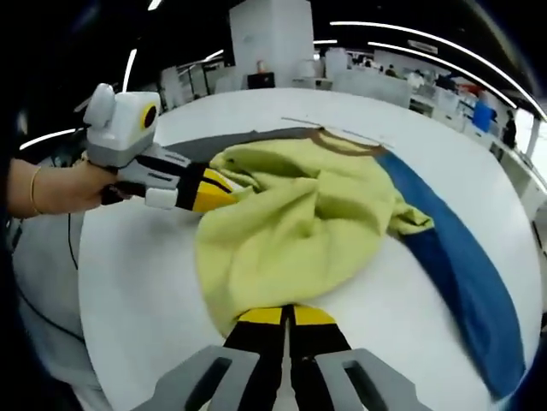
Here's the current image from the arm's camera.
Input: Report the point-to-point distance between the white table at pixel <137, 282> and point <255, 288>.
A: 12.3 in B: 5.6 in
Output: B
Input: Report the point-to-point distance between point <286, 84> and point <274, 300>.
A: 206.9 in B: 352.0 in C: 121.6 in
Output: C
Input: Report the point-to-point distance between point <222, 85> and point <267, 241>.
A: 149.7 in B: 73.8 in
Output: B
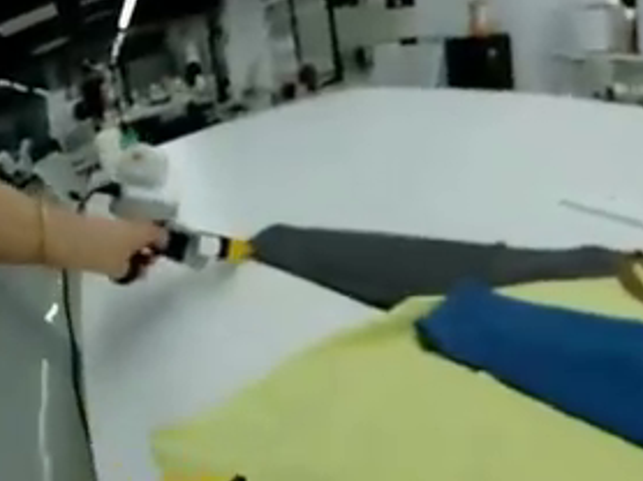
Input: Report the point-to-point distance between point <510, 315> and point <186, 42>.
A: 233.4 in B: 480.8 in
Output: A
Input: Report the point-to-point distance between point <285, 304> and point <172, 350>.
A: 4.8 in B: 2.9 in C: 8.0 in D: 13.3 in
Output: A
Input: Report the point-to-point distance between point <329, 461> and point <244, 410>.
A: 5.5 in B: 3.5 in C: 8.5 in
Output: B
